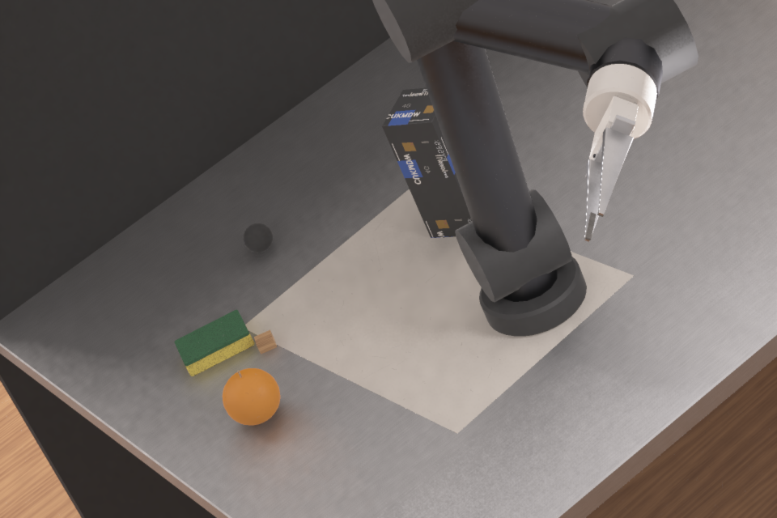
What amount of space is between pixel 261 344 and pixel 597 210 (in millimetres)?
759

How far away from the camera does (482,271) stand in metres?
2.78

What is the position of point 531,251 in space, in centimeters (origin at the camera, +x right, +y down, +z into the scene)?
(16.7, -0.9, 278.6)

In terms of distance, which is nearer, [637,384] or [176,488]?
[637,384]

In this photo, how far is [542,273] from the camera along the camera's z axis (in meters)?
2.81

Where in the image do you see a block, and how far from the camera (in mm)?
(265, 341), 2994 mm

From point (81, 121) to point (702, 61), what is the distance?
850mm

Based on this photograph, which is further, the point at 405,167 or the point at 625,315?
the point at 405,167

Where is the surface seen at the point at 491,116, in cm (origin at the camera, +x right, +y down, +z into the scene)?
(11.4, -15.6, 261.5)

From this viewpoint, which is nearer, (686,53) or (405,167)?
(686,53)

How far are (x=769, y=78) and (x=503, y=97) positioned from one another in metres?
0.39

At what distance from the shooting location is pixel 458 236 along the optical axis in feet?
9.28

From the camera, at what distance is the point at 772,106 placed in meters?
3.03

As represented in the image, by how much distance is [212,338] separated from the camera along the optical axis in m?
3.02

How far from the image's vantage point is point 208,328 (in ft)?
9.99

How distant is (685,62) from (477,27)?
220 millimetres

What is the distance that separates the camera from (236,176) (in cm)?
336.5

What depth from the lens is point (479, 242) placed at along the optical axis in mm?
2785
